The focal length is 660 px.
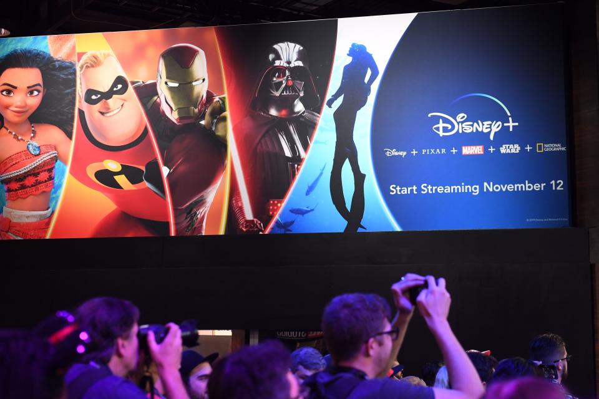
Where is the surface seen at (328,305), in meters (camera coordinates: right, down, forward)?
(0.08, 0.30, 1.86)

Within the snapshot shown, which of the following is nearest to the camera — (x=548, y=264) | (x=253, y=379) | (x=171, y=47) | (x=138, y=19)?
(x=253, y=379)

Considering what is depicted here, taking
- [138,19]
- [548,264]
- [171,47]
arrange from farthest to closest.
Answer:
[138,19] > [171,47] > [548,264]

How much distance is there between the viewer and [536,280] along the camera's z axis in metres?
5.22

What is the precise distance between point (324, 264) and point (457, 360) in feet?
12.7

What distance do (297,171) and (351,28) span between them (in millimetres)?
1342

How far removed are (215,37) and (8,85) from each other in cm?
206

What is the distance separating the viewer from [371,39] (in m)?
5.77

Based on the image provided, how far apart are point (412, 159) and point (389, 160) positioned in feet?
0.63

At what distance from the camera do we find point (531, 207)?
5.48 metres

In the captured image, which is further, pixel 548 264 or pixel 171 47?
pixel 171 47

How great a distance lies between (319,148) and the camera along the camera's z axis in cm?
579

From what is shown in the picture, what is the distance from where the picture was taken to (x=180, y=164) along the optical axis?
5992mm

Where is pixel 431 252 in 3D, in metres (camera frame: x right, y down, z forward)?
(1.08, 0.44, 5.41)

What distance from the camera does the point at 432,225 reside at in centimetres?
559

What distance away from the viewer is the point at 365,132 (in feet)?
18.8

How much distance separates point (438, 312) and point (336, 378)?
1.04ft

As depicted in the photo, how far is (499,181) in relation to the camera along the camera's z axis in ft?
18.2

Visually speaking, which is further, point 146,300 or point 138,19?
point 138,19

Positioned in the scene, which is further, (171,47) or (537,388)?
(171,47)

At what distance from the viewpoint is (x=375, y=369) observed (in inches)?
68.7

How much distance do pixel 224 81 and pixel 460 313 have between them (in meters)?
2.90

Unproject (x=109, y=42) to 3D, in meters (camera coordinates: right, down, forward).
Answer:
(-1.78, -1.48, 6.19)
